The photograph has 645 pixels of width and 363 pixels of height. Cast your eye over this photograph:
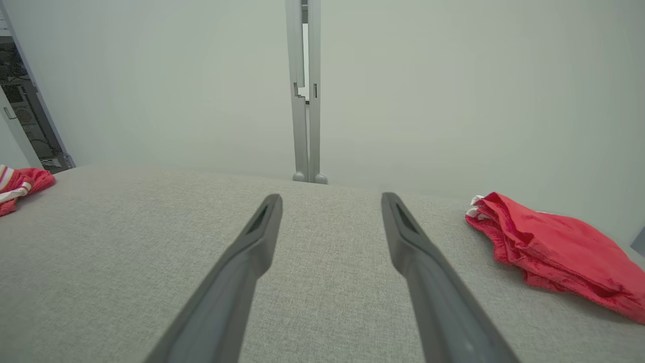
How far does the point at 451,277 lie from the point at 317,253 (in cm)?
22.6

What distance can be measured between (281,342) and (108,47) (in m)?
0.970

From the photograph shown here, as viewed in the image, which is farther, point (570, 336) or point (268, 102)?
point (268, 102)

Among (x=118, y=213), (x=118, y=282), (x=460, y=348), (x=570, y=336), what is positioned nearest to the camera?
(x=460, y=348)

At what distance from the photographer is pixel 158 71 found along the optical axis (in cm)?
72.8

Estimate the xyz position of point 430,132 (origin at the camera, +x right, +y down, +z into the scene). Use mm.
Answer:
(280, -124, 640)

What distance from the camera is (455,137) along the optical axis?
63.3cm

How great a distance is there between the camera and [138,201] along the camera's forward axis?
383mm

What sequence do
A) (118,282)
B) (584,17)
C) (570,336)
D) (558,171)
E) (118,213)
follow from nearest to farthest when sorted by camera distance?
(570,336), (118,282), (118,213), (584,17), (558,171)

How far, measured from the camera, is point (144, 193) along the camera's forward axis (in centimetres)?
40.4

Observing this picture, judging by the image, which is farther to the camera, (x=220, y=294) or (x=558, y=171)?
(x=558, y=171)

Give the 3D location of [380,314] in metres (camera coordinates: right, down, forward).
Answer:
(0.052, 0.119, 0.220)

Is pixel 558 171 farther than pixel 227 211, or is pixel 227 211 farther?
pixel 558 171

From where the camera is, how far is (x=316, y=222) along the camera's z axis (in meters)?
0.336

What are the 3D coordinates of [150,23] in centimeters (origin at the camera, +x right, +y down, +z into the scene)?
(-47.2, -43.3, 66.8)

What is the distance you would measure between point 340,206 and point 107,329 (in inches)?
11.31

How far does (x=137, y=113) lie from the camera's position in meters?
0.812

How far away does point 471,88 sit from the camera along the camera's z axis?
1.887 feet

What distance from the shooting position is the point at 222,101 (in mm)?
727

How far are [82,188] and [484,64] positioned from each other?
844 millimetres

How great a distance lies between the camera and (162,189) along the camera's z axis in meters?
0.418

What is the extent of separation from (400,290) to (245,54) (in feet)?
2.167

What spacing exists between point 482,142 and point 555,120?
0.159 m
